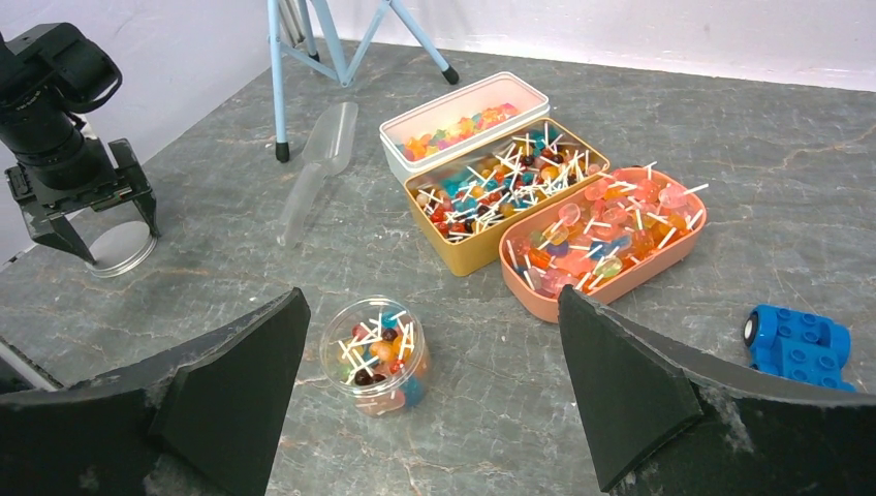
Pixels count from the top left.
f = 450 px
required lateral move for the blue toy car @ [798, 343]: right
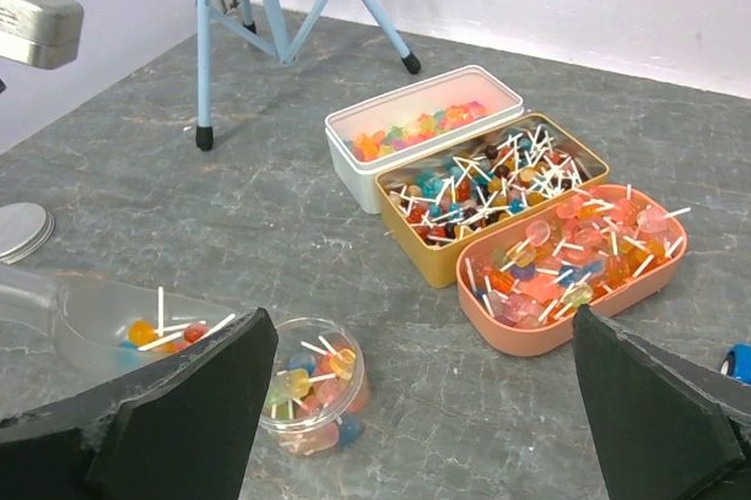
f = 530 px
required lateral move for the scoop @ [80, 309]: left
